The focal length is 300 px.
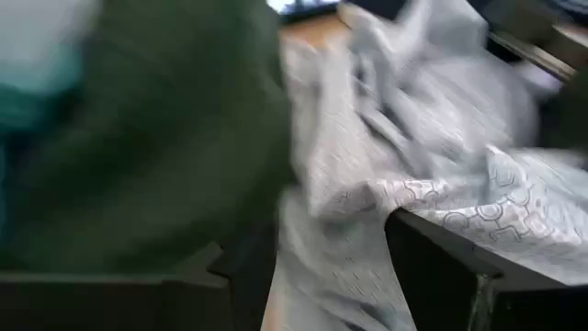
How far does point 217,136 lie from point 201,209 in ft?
0.116

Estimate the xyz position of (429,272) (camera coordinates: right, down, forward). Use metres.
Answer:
(0.033, 0.026, 0.074)

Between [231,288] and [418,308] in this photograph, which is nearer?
[231,288]

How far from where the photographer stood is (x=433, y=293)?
7.3 cm

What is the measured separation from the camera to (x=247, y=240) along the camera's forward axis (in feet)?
0.250

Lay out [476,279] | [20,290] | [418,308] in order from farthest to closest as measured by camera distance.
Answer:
[418,308]
[476,279]
[20,290]

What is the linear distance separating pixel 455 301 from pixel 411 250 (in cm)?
2.0

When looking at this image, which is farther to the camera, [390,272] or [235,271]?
[390,272]

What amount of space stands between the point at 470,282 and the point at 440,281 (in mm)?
11

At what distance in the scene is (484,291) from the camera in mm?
55

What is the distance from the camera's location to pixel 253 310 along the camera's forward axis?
0.074 metres

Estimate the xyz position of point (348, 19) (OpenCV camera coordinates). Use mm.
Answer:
(74, -213, 423)

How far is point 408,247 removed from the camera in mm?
85

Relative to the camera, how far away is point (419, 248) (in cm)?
7.8

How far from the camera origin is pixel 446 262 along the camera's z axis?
0.067 m

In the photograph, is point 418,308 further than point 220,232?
No

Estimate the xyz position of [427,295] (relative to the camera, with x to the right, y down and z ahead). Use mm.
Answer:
(33, 32, 75)

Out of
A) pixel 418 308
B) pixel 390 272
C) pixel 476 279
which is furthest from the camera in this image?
pixel 390 272

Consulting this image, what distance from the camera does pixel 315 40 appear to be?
38.8cm

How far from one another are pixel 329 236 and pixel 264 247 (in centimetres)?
5.9

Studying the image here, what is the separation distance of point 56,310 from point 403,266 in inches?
3.19

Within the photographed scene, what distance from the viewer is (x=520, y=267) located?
0.062 metres
